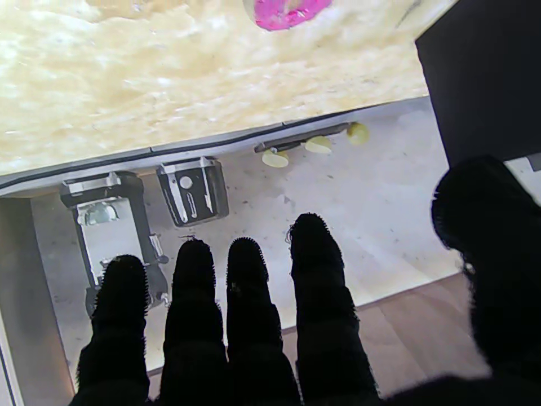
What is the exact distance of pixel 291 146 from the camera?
0.56 meters

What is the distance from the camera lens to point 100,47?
0.22 metres

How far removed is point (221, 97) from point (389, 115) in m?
0.36

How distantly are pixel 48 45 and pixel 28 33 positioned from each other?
0.050 ft

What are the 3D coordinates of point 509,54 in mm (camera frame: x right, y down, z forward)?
(183, -113, 230)

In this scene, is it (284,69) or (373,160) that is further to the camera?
(373,160)

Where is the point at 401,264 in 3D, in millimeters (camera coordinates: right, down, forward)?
(220, 103, 514)

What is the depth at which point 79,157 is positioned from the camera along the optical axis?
43.9 cm

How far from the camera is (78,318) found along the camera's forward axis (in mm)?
450

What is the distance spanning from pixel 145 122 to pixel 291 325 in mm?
361

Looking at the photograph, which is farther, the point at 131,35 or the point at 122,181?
the point at 122,181

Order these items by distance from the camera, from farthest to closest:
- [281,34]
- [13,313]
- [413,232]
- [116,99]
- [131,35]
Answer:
[413,232] → [13,313] → [116,99] → [281,34] → [131,35]

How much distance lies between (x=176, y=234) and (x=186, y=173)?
0.11 m

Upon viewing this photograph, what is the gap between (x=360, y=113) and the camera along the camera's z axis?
0.57 metres

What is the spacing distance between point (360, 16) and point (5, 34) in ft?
0.83

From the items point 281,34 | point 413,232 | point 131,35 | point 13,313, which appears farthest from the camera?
point 413,232

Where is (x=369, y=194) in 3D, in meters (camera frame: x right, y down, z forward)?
(0.173, -0.014, 0.536)

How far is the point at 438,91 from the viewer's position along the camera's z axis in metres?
0.30

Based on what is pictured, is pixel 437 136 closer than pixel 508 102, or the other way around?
pixel 508 102

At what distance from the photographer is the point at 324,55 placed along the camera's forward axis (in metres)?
0.31

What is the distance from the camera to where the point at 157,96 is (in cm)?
31.4

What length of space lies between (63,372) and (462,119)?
0.59 meters

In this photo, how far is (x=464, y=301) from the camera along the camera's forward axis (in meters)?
0.51
